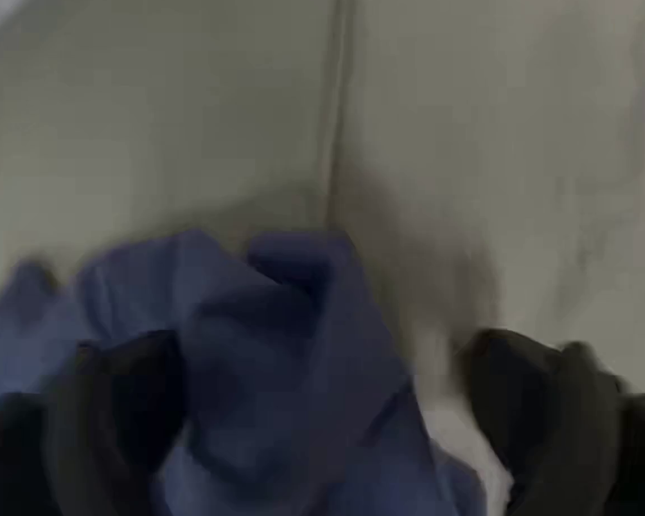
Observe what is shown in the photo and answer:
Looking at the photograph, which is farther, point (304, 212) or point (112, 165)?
point (112, 165)

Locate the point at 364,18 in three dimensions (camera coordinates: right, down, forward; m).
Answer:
(0.018, -0.102, 0.110)

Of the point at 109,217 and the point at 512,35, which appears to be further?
the point at 109,217

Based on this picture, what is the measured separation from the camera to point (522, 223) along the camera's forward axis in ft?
0.30

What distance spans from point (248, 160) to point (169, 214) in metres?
0.04

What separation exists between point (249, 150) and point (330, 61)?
0.05 meters

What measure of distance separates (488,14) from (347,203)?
0.11 meters

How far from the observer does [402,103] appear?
0.10 metres

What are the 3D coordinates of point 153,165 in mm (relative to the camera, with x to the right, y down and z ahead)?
(-73, -37, 121)

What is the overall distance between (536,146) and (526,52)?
45 mm

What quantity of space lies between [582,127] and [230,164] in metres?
0.14

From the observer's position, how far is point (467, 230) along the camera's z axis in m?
0.10

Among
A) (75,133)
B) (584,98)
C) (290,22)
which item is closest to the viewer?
(584,98)

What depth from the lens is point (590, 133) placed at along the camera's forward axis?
0.09 meters

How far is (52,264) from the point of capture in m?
0.13

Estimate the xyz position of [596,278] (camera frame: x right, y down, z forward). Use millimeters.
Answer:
(94, 12, 85)

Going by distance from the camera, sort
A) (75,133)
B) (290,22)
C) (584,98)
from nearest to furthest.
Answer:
(584,98)
(290,22)
(75,133)

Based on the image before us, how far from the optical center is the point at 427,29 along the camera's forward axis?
104 millimetres

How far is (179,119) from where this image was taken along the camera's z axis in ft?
0.40

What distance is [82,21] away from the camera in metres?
0.16

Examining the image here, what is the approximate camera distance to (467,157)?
9.7cm

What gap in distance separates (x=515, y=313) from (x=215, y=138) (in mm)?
127

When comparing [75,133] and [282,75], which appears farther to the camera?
[75,133]
